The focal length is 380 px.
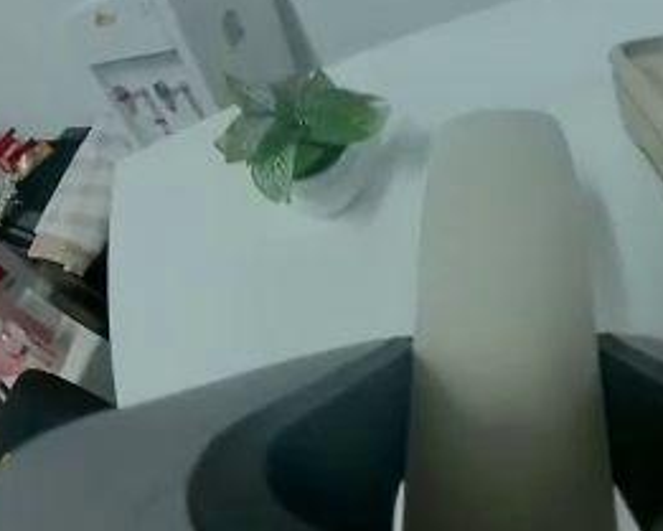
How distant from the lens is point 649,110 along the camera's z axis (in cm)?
15.8

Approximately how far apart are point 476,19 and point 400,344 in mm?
409

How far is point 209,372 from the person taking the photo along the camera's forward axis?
0.238 meters

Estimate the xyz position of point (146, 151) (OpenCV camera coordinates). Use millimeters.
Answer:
(-186, -100, 381)

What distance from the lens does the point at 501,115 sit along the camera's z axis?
109 mm

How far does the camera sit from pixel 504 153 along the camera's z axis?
0.340 feet

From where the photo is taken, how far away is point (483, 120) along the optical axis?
0.111 metres

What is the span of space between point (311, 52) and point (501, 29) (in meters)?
0.579

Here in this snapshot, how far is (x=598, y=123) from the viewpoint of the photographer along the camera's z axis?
0.224m

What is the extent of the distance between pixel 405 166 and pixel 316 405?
0.222m

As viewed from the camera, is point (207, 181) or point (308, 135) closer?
point (308, 135)

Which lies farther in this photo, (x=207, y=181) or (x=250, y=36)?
(x=250, y=36)

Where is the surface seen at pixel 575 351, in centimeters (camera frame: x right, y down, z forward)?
(5.6, 2.4, 8.2)

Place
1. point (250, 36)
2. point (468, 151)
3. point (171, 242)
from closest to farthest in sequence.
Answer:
point (468, 151), point (171, 242), point (250, 36)

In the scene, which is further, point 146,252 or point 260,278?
point 146,252

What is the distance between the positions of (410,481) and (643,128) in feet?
0.770

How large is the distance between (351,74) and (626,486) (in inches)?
14.56

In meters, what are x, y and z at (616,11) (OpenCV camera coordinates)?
(0.316, -0.291, 0.291)

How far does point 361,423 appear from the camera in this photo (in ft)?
0.264

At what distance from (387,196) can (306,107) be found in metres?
0.081

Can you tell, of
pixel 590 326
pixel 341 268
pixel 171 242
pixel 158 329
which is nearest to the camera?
pixel 590 326

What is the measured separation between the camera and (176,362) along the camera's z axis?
249 mm

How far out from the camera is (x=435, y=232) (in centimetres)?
10.6
